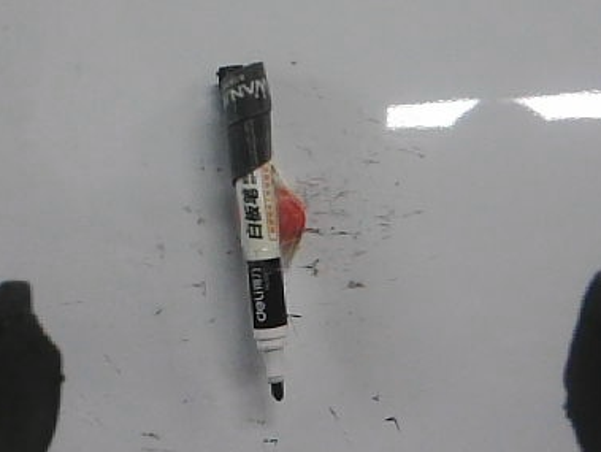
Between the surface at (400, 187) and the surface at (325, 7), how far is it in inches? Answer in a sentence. The distance is about 3.4in.
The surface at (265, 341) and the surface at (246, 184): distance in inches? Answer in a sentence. It's about 2.5in.
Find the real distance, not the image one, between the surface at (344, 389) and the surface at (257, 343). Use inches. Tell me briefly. 2.0in or so.
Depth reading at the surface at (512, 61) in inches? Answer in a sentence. I'd estimate 13.1in.
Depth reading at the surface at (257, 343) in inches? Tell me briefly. Roughly 12.7in.
